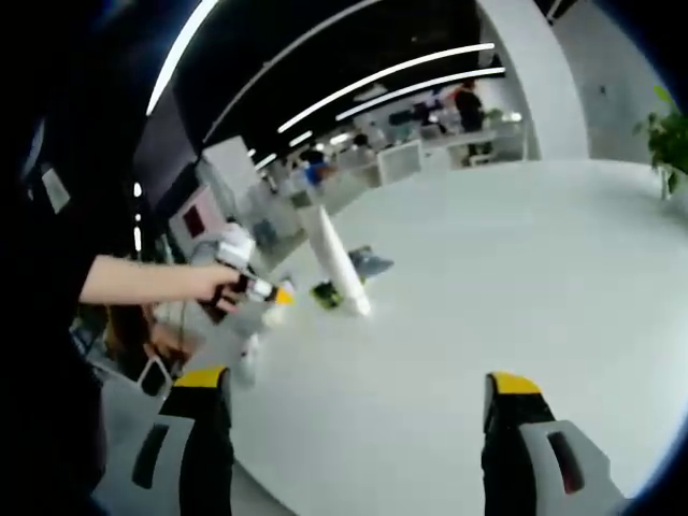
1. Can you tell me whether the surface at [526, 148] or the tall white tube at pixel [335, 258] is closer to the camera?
the tall white tube at pixel [335, 258]
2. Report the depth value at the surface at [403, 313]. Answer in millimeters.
326mm
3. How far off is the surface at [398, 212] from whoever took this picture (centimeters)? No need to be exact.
70cm
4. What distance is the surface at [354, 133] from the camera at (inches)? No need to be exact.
163in
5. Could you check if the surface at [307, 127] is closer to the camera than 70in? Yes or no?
no
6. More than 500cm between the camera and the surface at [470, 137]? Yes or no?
no
